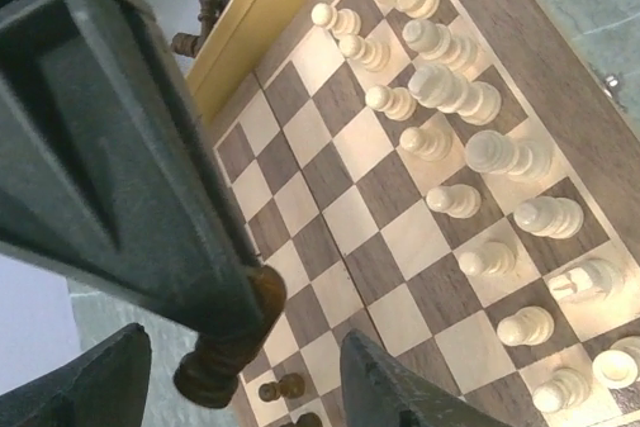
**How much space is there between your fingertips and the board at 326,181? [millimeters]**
185 mm

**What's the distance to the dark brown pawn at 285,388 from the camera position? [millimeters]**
339 mm

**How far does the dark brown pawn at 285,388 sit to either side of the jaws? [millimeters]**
right by 17 mm

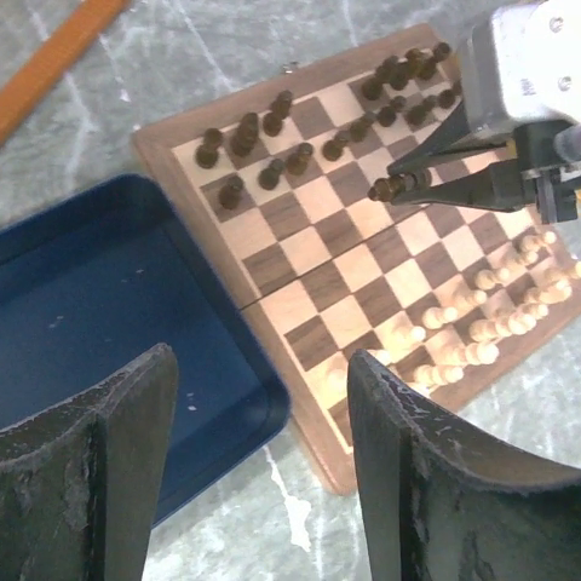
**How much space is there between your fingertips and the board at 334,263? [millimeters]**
241 mm

